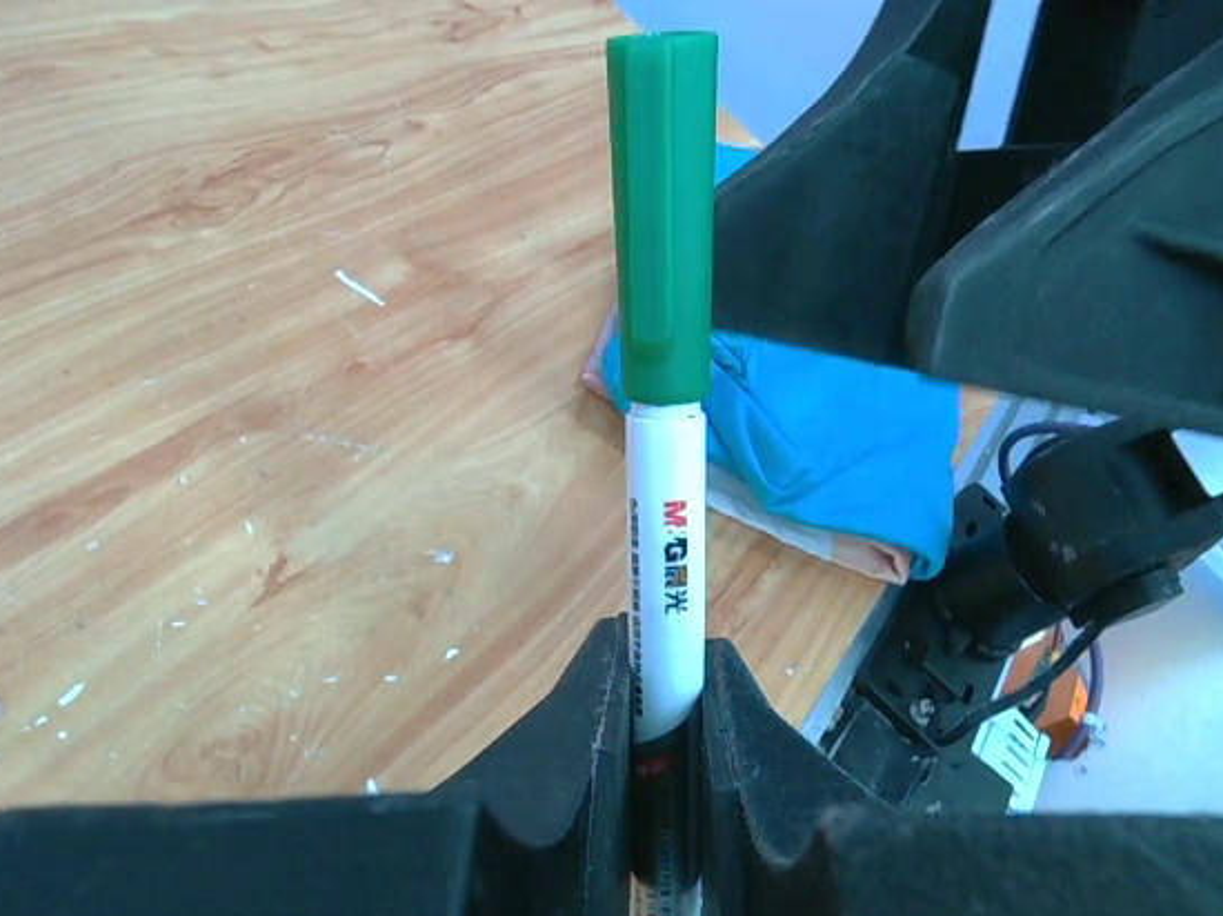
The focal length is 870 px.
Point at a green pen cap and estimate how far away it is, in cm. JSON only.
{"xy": [663, 76], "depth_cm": 8.7}
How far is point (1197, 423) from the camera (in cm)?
11.8
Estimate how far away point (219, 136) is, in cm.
41.3
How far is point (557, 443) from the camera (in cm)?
42.1
